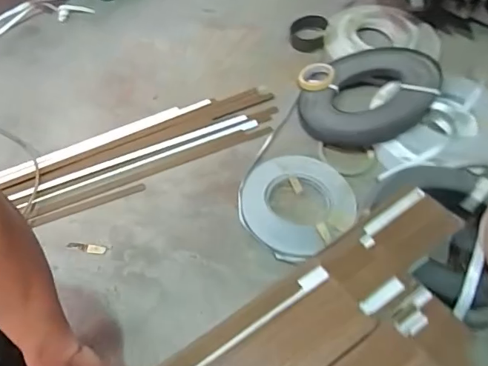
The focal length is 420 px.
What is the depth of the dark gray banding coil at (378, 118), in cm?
119.0
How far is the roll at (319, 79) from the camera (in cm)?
126.8
